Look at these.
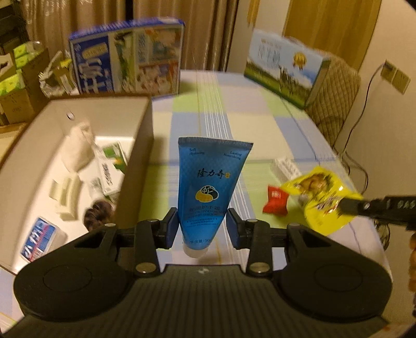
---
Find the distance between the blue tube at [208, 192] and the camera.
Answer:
Roughly 12.9cm.
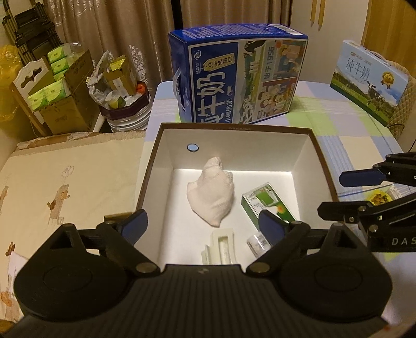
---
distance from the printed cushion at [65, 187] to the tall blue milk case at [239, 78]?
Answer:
Roughly 81.5cm.
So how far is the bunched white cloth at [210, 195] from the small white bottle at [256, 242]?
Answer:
Roughly 10.3cm.
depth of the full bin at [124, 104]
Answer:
Roughly 93.4cm.
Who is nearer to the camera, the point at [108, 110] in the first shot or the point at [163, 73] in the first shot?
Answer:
The point at [108, 110] in the first shot.
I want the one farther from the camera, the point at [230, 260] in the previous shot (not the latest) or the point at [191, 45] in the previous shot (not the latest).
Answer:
The point at [191, 45] in the previous shot (not the latest).
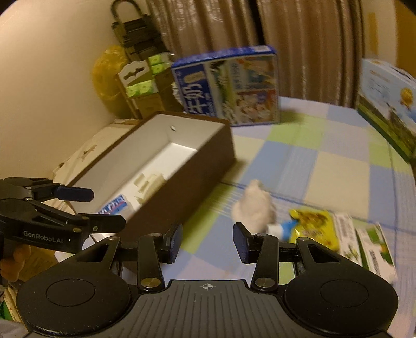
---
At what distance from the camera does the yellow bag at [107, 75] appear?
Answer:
Roughly 128.6cm.
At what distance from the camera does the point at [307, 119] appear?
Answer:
Roughly 53.7cm.
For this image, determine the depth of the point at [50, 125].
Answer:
Roughly 119.8cm.
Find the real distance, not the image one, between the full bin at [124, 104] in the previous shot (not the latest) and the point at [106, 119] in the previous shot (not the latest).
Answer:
Roughly 19.4cm.
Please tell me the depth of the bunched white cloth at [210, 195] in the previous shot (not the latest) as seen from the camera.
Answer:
Roughly 30.2cm.
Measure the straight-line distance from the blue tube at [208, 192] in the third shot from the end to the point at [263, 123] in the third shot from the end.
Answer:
Roughly 44.0cm.
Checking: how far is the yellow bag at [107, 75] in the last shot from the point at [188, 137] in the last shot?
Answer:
Roughly 130.7cm.
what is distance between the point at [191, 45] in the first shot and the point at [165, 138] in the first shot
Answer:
Roughly 131.9cm.
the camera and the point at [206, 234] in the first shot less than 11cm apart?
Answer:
Nope.
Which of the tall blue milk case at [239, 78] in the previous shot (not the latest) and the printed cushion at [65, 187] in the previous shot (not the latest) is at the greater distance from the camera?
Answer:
The printed cushion.
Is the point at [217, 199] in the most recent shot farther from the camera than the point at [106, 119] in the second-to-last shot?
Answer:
Nope.
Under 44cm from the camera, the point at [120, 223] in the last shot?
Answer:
Yep.
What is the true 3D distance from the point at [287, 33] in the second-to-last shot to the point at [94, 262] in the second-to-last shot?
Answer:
Roughly 43.8cm.
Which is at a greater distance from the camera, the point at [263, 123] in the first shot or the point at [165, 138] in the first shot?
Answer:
The point at [263, 123] in the first shot.
